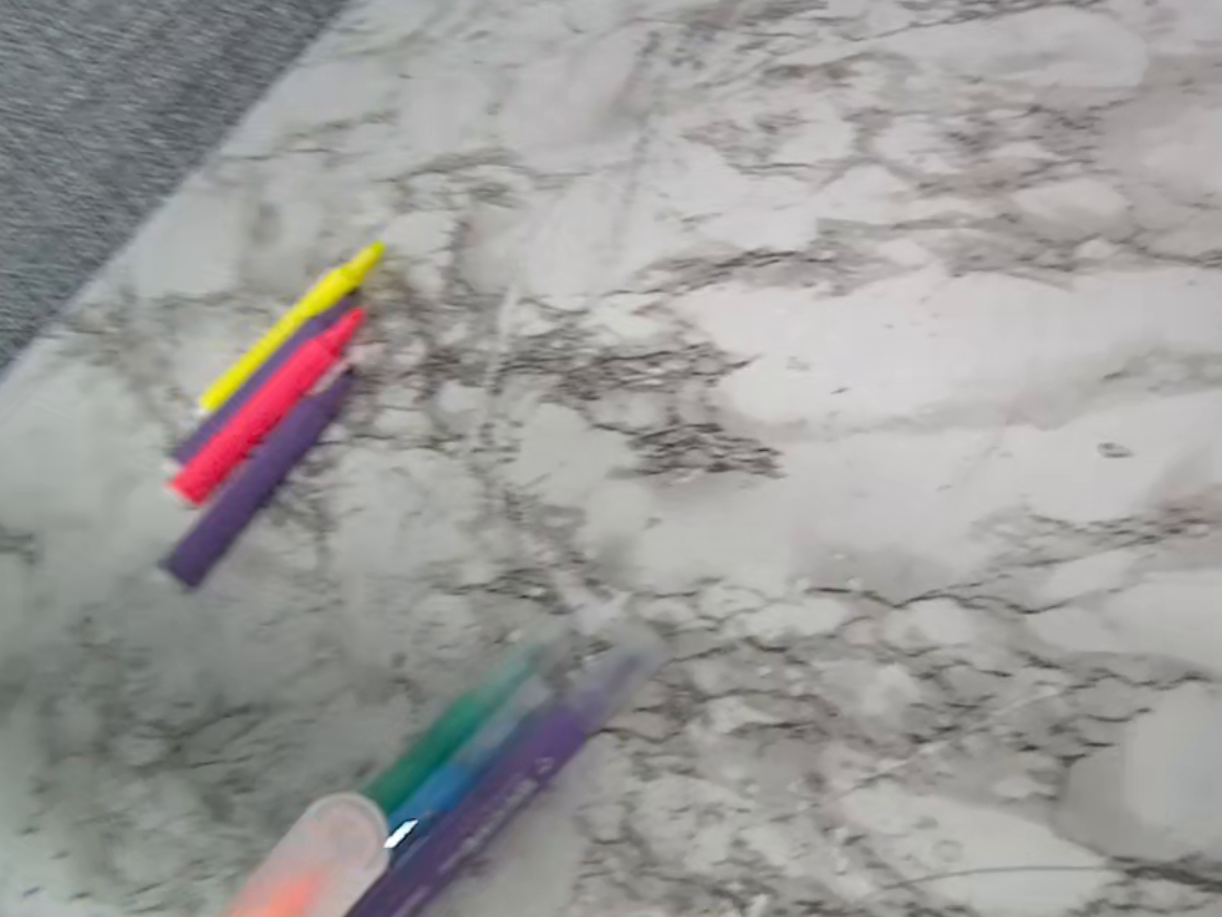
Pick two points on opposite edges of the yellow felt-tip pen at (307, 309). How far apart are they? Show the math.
Actual size ≈ 11.6 cm
Edges: (200, 403), (382, 245)
Size in pixels = √((382 − 200)² + (403 − 245)²) = 241 px
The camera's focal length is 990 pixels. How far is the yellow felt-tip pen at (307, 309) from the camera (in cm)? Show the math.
Depth = focal length × actual size / size in pixels = 990 × 11.6 / 241 = 47.7 cm
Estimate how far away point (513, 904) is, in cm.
29.7
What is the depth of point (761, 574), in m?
0.331
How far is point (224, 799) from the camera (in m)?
0.362
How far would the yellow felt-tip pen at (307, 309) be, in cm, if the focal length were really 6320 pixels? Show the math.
Depth = focal length × actual size / size in pixels = 6320 × 11.6 / 241 = 304.2 cm
